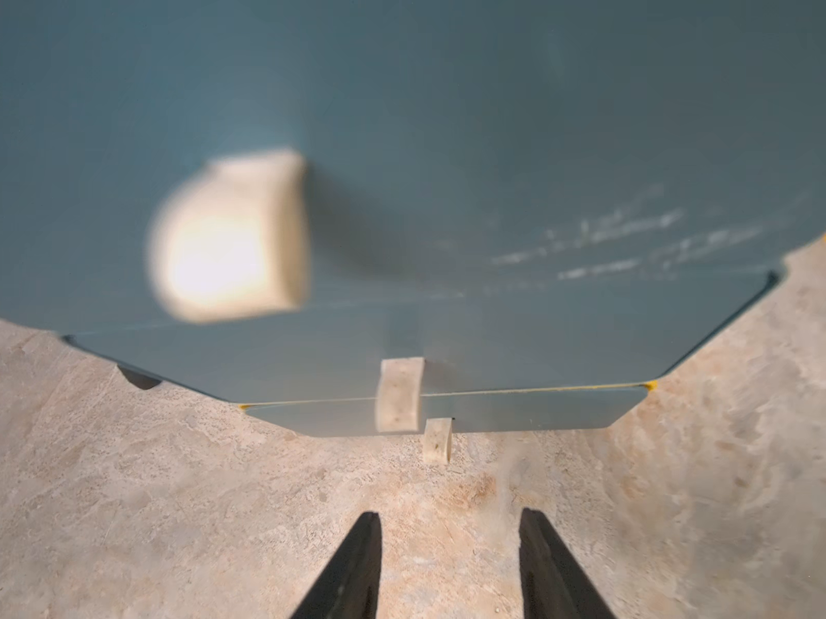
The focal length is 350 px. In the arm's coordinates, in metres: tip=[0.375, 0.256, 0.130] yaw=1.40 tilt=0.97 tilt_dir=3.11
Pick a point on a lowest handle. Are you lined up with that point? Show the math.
Lowest handle: pixel (437, 439)
Going straight down, the gripper lands at: (493, 524)
Gap right in the image ~ -0.022 m
Gap up in the image ~ 0.035 m
Image right, in the arm's axes = (cos(yaw), sin(yaw)) = (cos(1.40), sin(1.40)) = (0.170, 0.985)
Image up, in the arm's axes = (-sin(yaw), cos(yaw)) = (-0.985, 0.170)
Move = gap right * image right + gap up * image up = -0.022 * (0.170, 0.985) + 0.035 * (-0.985, 0.170) = (-0.038, -0.016) m
New position = tip + move = (0.375, 0.256) + (-0.038, -0.016) = (0.337, 0.240) m
Distance to move = sqrt((-0.038)**2 + (-0.016)**2) = 0.041 m
Lined up (within 0.02 m)? 0.041 >= 0.02, so no
